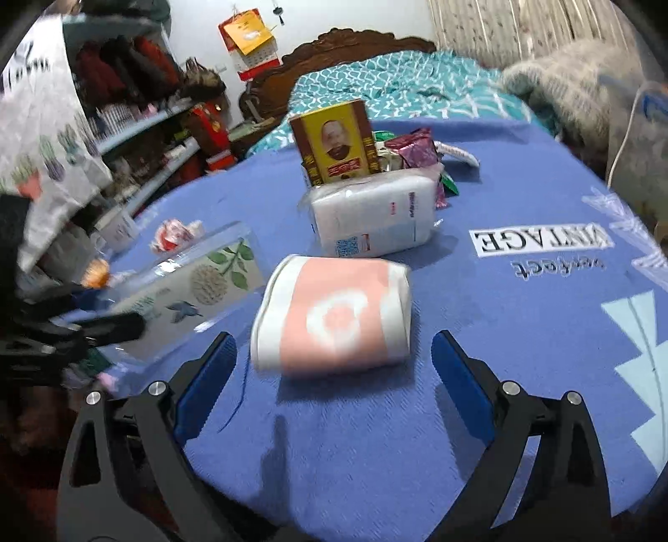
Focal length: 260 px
[request] the depth at the spot at (295, 172) (meters)? Digits only.
[reply] 0.441
[request] Of the spot at (293, 280) and the spot at (173, 177), is the latter farther from the camera? Return a boolean.
[reply] True
[request] What is the depth separation between the spot at (476, 407) and the spot at (321, 78), the farther of the two (meters)? Digits only.
[reply] 1.487
[request] Does the spot at (469, 459) appear deeper in the image than the spot at (389, 85)? Return a boolean.
[reply] False
[request] How far is the spot at (293, 280) to the spot at (321, 78) (meters)? Digits only.
[reply] 2.006
[request] Distance between the spot at (173, 177) and the spot at (476, 407) please
Use meters. Digits only.
[reply] 2.001
